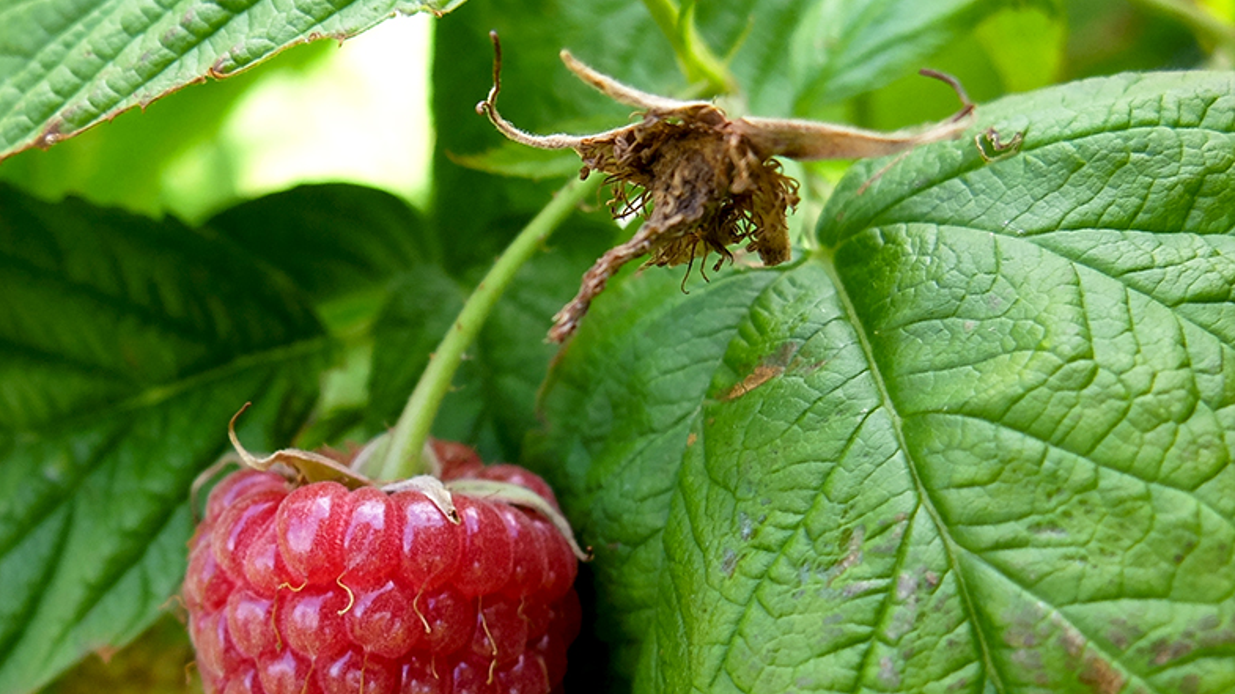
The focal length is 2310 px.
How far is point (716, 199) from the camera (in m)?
0.108
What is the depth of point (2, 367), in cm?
14.2
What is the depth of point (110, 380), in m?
0.142
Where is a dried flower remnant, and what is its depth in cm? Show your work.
Position in the image: (699, 175)
Opposite edges: (510, 137), (963, 128)
Apparent size = √((963 − 510)² + (137 − 128)²) = 453 px
True size ≈ 2.1 cm
Distance from the camera = focal length × true size / apparent size = 2310 × 2.1 / 453 = 10.7 cm
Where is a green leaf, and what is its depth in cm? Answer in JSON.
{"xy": [24, 466], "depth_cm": 14.1}
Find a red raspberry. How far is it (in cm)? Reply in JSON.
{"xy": [379, 680], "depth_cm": 11.8}
